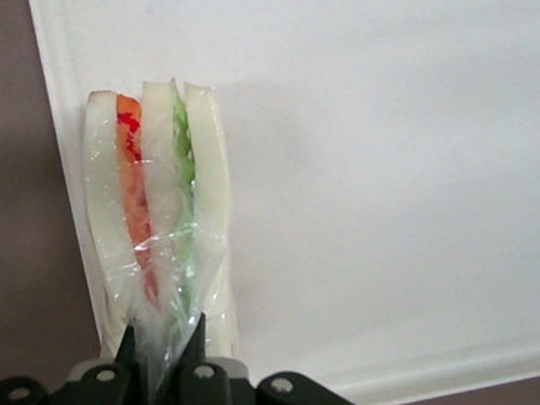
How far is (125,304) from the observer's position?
14.1 cm

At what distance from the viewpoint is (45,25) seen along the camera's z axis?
0.199 meters

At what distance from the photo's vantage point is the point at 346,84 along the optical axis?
236 millimetres

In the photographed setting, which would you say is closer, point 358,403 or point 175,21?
point 175,21

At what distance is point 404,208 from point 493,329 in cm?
9.5

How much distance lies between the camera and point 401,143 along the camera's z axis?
0.250m

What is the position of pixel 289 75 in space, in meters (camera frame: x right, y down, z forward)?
(0.009, -0.061, 0.229)

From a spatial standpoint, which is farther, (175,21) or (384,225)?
(384,225)

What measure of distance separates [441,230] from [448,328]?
5.8cm

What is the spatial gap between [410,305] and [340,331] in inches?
1.63

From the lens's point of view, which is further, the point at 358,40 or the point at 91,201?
the point at 358,40

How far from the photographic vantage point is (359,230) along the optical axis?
0.845ft

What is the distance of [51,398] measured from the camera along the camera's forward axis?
11.4cm

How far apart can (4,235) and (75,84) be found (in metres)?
0.081

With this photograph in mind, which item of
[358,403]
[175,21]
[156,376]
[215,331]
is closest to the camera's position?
[156,376]

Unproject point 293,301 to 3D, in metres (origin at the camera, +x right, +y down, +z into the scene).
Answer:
(0.012, 0.052, 0.260)

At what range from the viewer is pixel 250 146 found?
0.234 meters

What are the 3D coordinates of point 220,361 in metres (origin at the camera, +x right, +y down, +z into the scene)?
(-0.013, 0.042, 0.130)

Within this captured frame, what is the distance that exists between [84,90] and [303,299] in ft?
0.497

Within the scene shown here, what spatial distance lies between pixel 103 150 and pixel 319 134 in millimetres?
116

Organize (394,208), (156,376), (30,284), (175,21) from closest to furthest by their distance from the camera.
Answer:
(156,376)
(175,21)
(30,284)
(394,208)

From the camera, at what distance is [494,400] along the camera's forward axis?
12.04 inches

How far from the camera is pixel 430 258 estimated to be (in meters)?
0.270
